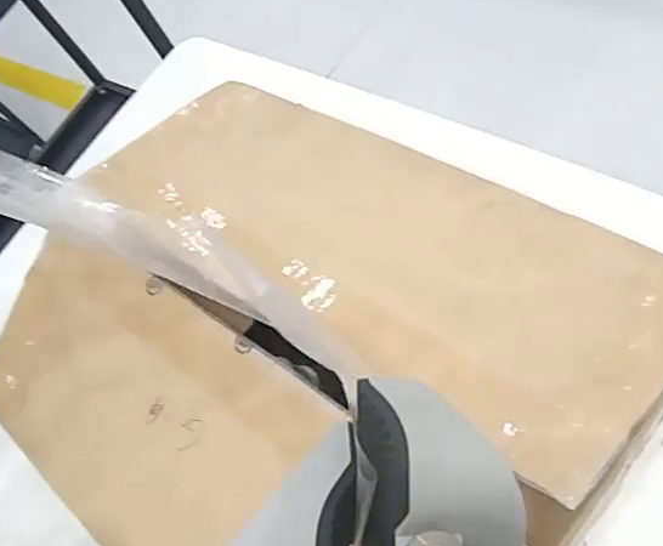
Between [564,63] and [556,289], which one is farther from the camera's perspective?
[564,63]

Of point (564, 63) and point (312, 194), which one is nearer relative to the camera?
point (312, 194)

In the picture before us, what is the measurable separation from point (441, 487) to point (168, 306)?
218 millimetres

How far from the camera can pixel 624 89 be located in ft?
4.306

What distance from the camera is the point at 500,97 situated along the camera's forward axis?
4.673 feet

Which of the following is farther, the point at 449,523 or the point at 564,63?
the point at 564,63

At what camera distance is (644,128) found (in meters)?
1.244

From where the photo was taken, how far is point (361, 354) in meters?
0.233

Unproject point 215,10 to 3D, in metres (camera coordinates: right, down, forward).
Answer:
(-0.364, -0.796, 2.008)

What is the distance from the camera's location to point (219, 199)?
319 mm

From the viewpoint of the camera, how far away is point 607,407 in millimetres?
192

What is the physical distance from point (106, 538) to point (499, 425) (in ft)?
0.597

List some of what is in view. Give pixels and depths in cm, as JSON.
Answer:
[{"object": "brown cardboard box", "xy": [413, 297], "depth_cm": 24.8}]

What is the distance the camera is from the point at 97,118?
1198 mm

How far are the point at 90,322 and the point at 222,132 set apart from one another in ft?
0.433

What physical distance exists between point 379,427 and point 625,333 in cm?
14.9

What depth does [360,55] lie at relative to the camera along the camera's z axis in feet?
5.479

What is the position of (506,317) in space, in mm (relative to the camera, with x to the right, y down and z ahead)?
(68, 19, 230)
